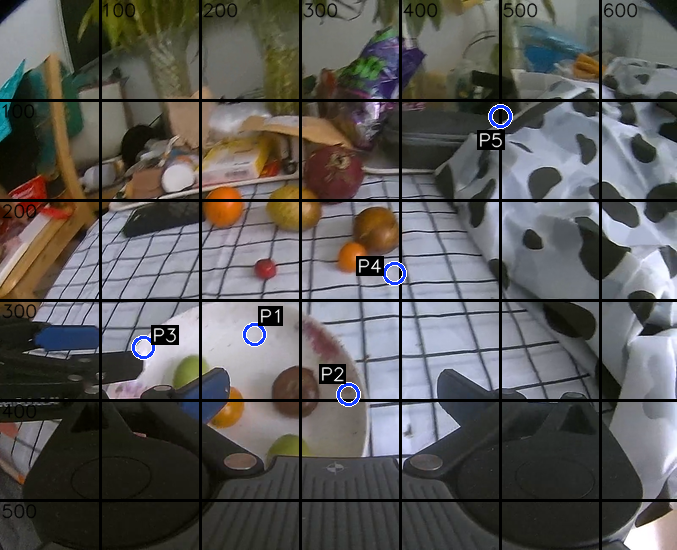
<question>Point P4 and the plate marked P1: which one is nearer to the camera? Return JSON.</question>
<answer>{"result": "plate marked P1"}</answer>
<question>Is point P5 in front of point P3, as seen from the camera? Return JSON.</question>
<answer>{"result": false}</answer>
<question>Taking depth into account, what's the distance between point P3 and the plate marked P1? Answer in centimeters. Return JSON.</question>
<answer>{"result_cm": 9.7}</answer>
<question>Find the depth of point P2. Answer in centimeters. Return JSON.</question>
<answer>{"result_cm": 19.9}</answer>
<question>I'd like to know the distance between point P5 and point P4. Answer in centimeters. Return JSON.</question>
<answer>{"result_cm": 42.7}</answer>
